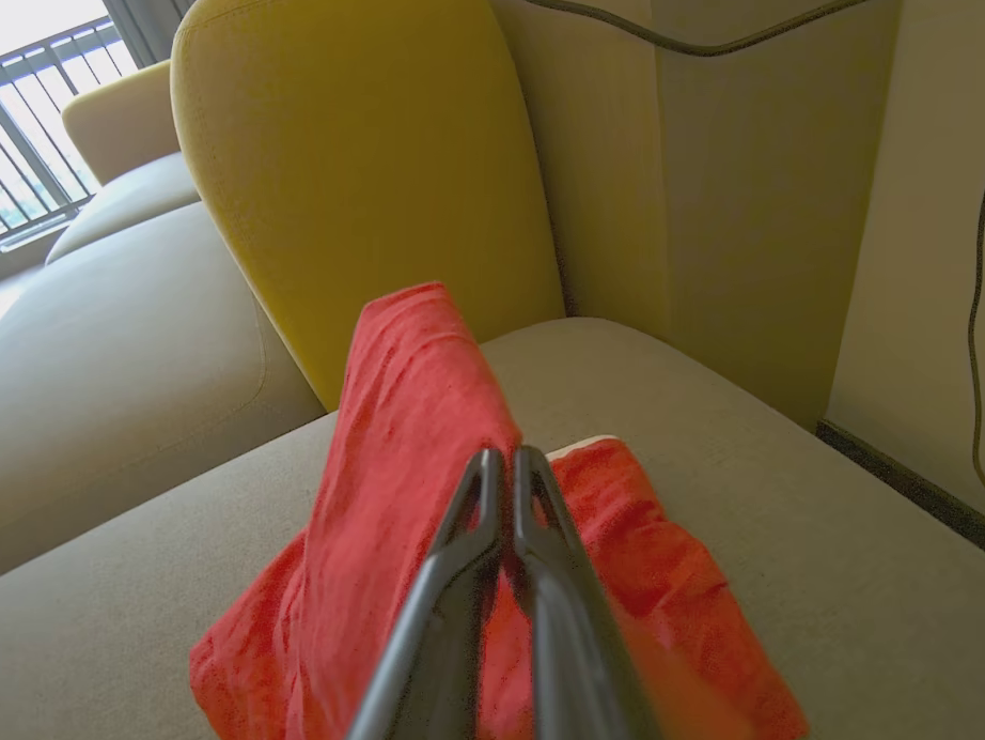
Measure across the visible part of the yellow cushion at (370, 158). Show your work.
True size: about 29.0 cm
Edges: (216, 221), (521, 97)
Apparent size = sqrt((521 - 216)^2 + (221 - 97)^2) = 329 px
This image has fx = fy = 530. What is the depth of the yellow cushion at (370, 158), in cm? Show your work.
Depth = focal length * true size / apparent size = 530 * 29.0 / 329 = 46.7 cm
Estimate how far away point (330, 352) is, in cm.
55.3
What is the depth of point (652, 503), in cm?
25.8
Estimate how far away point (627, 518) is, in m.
0.251
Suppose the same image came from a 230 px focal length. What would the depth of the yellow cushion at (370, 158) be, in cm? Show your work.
Depth = focal length * true size / apparent size = 230 * 29.0 / 329 = 20.3 cm
